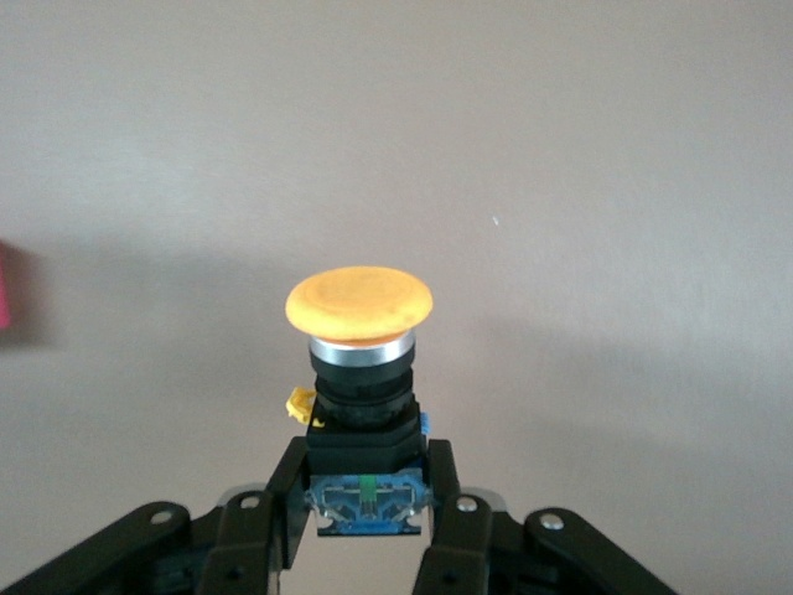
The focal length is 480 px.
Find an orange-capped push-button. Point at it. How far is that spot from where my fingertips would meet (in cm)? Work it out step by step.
Where the fingertips would meet: pixel (370, 484), depth ≈ 16.4 cm
Orange-capped push-button: pixel (356, 306), depth ≈ 12.0 cm
Forward = object depth − fingertip depth = 12.0 − 16.4 = -4.4 cm
Right of the fingertips ≈ -0.1 cm
Down from the fingertips ≈ -6.1 cm
Total distance = √(forward² + right² + down²) = √((-4.4)² + (-0.1)² + (-6.1)²) = 7.5 cm
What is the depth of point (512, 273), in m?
0.29
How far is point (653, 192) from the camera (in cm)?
28.2
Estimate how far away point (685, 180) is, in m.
0.28
